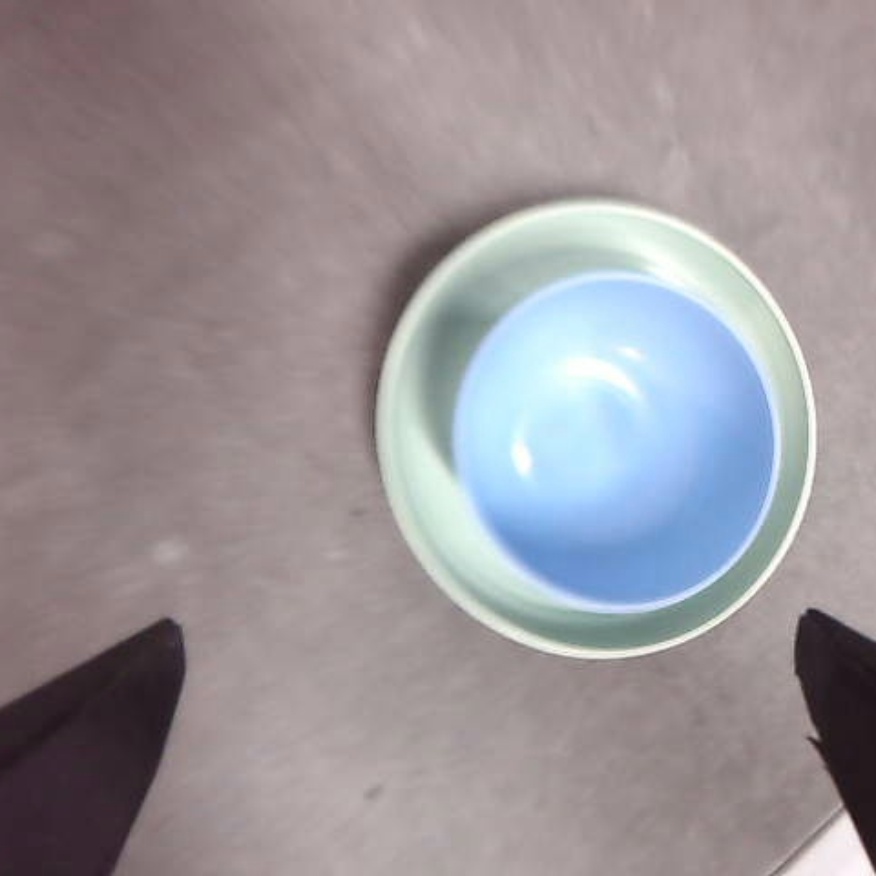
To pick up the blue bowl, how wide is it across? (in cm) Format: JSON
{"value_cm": 13.8}
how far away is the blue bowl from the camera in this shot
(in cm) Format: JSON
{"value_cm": 38.5}
